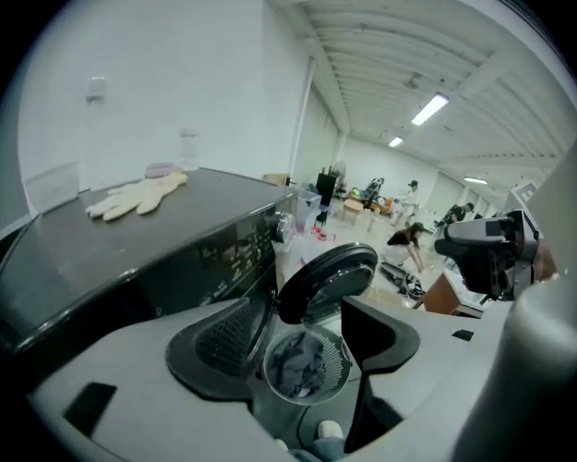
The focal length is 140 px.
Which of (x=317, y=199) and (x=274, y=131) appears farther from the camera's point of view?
(x=317, y=199)

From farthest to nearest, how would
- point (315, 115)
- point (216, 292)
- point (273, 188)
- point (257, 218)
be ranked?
point (315, 115) > point (273, 188) > point (257, 218) > point (216, 292)

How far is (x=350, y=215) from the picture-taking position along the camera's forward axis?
3399mm

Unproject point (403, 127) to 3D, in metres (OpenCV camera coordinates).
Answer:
(2.952, -2.693, 2.436)

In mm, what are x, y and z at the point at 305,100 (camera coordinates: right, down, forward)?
(208, -1748, 1449)

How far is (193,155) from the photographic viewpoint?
412 mm

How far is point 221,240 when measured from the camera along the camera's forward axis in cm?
15.3

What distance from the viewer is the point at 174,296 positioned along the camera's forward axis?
0.102 meters

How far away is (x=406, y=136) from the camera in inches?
109.75

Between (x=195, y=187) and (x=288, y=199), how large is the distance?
0.682 feet

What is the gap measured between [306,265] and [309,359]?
1.635ft

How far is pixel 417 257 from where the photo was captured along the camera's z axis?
170.3 centimetres

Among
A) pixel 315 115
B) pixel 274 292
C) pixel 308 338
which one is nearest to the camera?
pixel 274 292

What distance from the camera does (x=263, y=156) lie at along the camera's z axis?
4.353ft

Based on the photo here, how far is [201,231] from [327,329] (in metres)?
0.663

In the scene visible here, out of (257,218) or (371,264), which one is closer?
(257,218)

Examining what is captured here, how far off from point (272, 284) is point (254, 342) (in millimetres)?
327

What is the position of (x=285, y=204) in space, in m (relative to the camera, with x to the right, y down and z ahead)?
(-0.006, -0.057, 0.297)

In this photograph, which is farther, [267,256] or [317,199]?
[317,199]

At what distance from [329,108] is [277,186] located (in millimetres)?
3716

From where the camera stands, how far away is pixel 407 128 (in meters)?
2.421

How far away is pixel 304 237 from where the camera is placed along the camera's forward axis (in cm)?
113.3

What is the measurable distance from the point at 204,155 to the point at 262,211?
91.2cm
